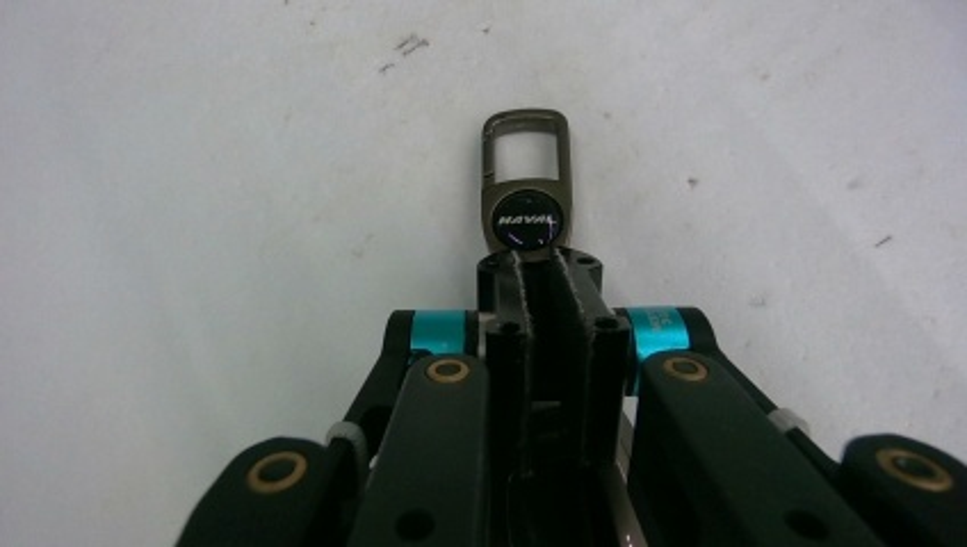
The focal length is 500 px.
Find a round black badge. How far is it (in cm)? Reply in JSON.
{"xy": [527, 217], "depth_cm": 9.6}
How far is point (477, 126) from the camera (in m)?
0.13
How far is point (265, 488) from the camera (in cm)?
5.3
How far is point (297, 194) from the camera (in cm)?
12.9
